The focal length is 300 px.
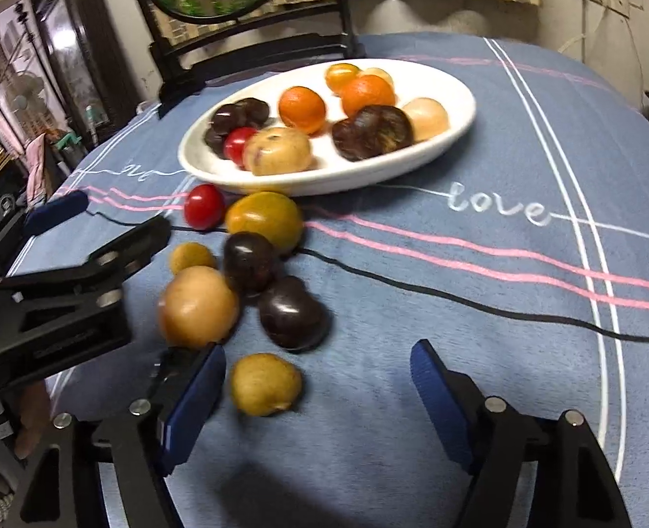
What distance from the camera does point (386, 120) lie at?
0.163 meters

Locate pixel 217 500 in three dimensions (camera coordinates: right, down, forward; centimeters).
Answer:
(-4.4, 9.9, 9.1)

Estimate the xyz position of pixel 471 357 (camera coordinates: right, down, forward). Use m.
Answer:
(0.062, 0.039, 0.112)

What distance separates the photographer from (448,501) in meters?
0.077

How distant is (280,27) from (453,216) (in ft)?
3.756

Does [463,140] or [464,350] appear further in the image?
[463,140]

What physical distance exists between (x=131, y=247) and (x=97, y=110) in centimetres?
173.5

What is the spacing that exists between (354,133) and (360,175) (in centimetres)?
3.5

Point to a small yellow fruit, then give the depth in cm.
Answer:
(265, 383), 10.6 cm

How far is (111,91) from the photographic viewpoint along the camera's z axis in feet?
3.473

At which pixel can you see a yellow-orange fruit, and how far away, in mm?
(265, 217), 151 mm

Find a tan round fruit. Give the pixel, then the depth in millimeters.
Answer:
(198,306), 131 millimeters

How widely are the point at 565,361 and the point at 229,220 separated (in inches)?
7.20

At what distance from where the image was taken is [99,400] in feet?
0.423

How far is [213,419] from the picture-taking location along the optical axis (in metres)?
0.118

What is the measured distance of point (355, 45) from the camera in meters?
0.354

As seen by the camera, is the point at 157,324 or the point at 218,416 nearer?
the point at 218,416

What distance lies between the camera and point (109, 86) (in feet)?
3.382

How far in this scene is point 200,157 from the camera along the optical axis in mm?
233

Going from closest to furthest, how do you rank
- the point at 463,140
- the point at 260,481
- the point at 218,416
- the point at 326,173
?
the point at 260,481
the point at 218,416
the point at 326,173
the point at 463,140
